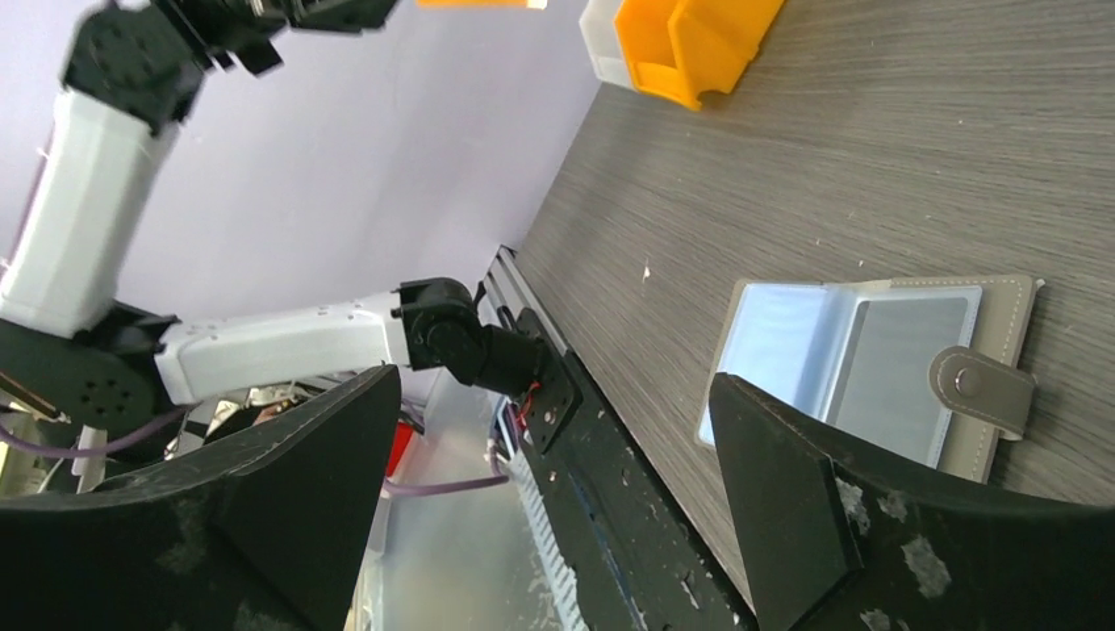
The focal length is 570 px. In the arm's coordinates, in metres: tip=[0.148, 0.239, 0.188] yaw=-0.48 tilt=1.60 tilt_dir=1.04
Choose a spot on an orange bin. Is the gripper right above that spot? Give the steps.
Orange bin: at (690, 40)
Going straight down, the gripper lands at: (939, 525)
Error right in the image ≈ 0.014 m (as if seen from straight overhead; perspective puts the point's pixel left of the landing spot)
Error up in the image ≈ 0.339 m
Image right, in the arm's axes = (cos(yaw), sin(yaw)) = (cos(-0.48), sin(-0.48)) = (0.887, -0.462)
Image up, in the arm's axes = (-sin(yaw), cos(yaw)) = (0.462, 0.887)
Move = error right * image right + error up * image up = 0.014 * (0.887, -0.462) + 0.339 * (0.462, 0.887) = (0.169, 0.294) m
New position = tip + move = (0.148, 0.239) + (0.169, 0.294) = (0.317, 0.533) m
Length of the move = sqrt(0.169^2 + 0.294^2) = 0.339 m
Lined up (within 0.02 m)? 0.339 >= 0.02, so no
